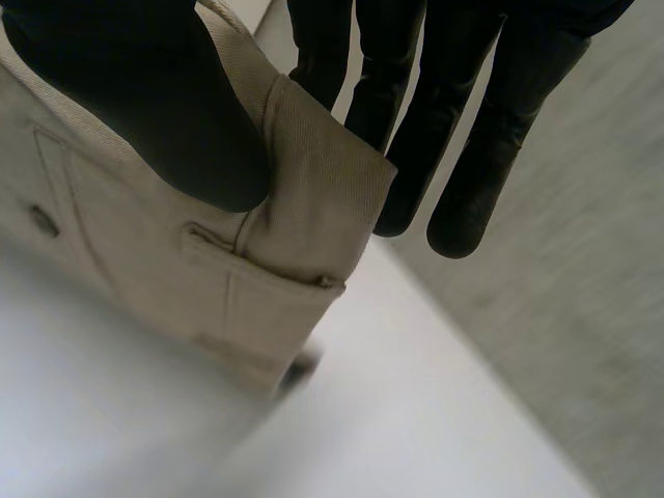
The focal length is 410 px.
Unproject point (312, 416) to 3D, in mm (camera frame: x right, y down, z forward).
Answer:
(-15, 166, 396)

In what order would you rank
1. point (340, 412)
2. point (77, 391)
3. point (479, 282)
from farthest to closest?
point (479, 282) → point (340, 412) → point (77, 391)

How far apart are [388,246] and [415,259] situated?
0.200ft

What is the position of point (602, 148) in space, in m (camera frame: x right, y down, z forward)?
(0.388, -0.137, 0.573)

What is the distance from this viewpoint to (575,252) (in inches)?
23.68

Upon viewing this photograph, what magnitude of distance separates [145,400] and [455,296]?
54.3 centimetres

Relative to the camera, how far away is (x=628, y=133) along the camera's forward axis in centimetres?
55.4

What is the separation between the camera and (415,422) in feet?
1.570

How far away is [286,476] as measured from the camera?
1.102ft

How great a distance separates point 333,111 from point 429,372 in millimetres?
543

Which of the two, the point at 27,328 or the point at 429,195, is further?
the point at 429,195

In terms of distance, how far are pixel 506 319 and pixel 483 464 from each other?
245 millimetres

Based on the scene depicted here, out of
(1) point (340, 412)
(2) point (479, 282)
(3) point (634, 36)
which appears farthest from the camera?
(2) point (479, 282)

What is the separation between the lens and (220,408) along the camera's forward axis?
34.6 cm

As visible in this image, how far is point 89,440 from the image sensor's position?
10.88 inches

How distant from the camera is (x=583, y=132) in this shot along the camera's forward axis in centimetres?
58.5

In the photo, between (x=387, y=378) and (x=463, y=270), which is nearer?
(x=387, y=378)

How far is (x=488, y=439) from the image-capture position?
0.544m

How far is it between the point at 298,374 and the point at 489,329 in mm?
399

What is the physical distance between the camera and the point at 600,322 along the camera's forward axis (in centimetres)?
58.8

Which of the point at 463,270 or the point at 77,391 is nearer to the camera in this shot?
the point at 77,391

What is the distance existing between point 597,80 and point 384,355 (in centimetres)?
48.7

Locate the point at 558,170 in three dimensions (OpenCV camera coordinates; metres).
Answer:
(0.345, -0.112, 0.608)
